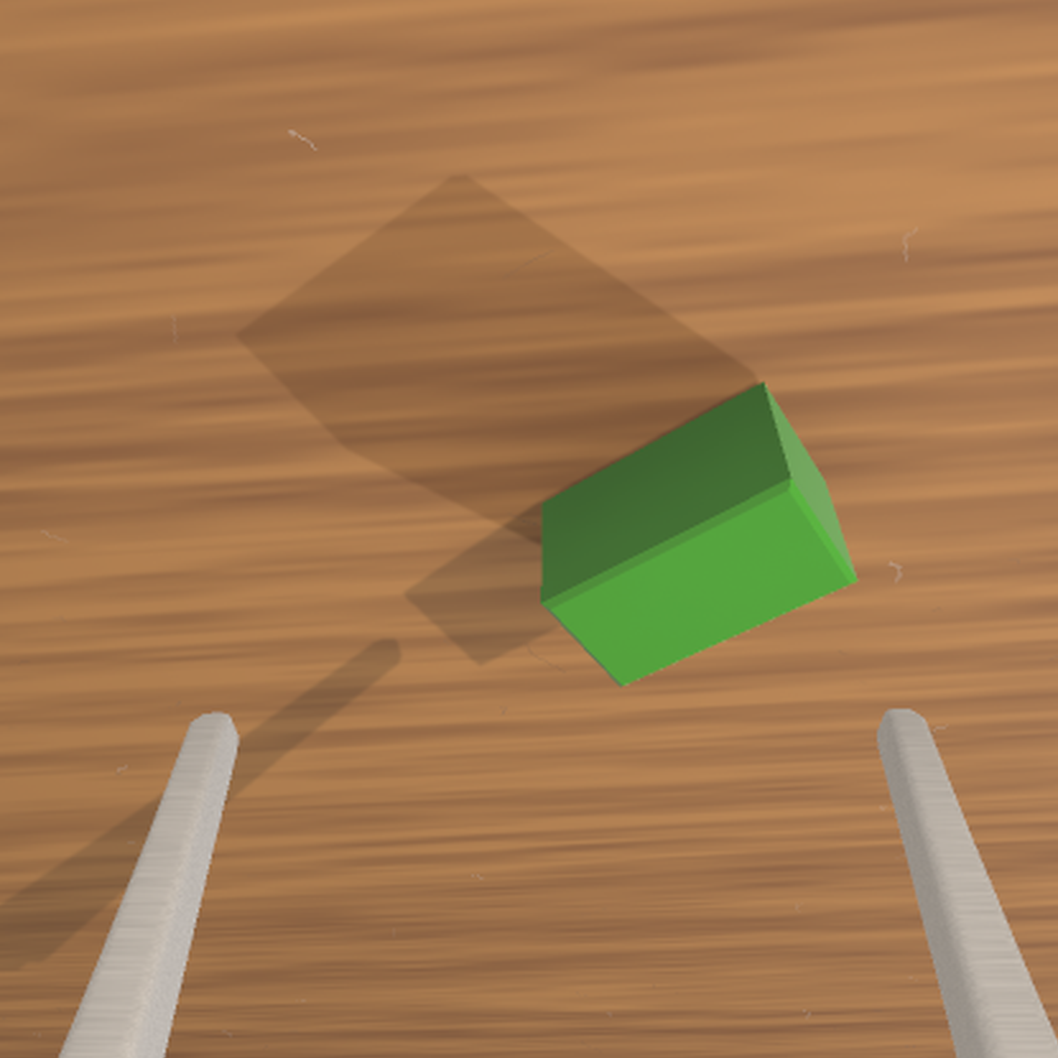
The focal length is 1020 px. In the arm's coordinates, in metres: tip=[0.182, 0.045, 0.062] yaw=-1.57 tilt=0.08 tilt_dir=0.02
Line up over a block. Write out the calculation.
Block: at (692, 541)
Spot straight below the gripper: (554, 389)
Offset right in the image ≈ 0.026 m
Offset up in the image ≈ -0.011 m
Image right, in the arm's axes = (cos(yaw), sin(yaw)) = (cos(-1.57), sin(-1.57)) = (0.001, -1.000)
Image up, in the arm's axes = (-sin(yaw), cos(yaw)) = (1.000, 0.001)
Move = offset right · image right + offset up · image up = 0.026 · (0.001, -1.000) + (-0.011) · (1.000, 0.001) = (-0.011, -0.026) m
Goal = tip + move = (0.182, 0.045) + (-0.011, -0.026) = (0.171, 0.019) m
Length of the move = √((-0.011)² + (-0.026)²) = 0.028 m
Already lined up (within 0.02 m)? 0.028 ≥ 0.02, so no
